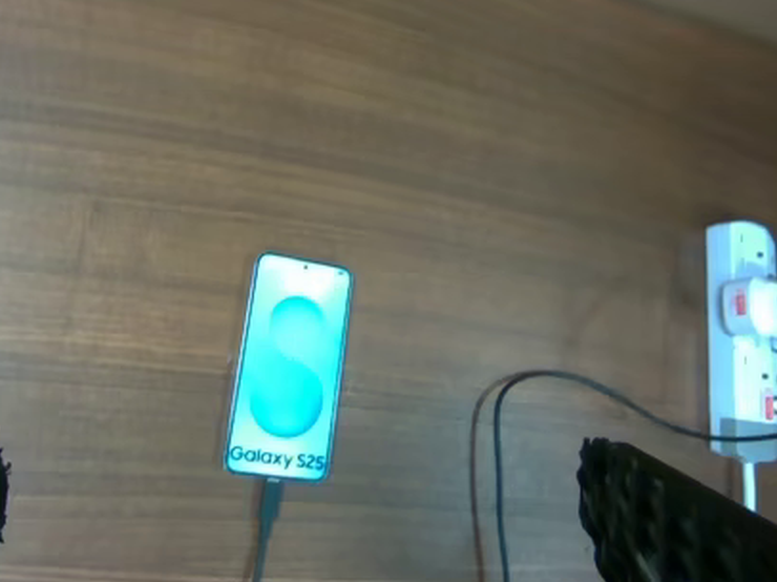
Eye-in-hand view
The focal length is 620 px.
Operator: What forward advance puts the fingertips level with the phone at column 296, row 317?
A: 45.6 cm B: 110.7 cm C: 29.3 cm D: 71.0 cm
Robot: C
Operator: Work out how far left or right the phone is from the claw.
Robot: 0.5 cm left
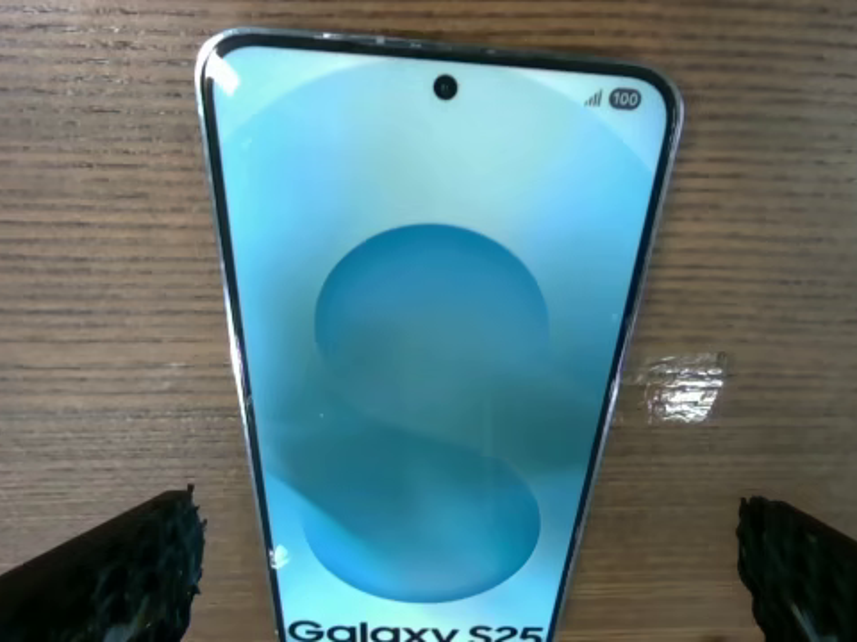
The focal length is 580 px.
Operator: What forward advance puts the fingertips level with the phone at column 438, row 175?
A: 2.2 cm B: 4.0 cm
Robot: A
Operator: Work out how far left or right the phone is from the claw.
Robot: 0.6 cm left
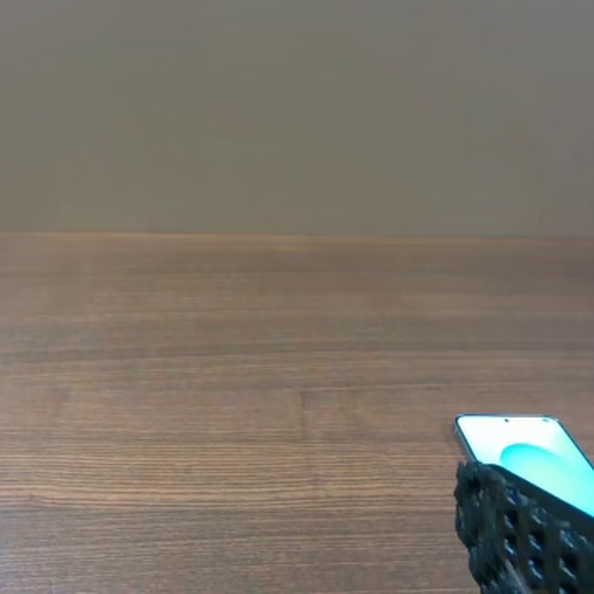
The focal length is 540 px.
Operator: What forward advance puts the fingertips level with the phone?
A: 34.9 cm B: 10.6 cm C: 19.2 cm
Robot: C
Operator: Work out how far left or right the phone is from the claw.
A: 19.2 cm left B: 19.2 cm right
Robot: B
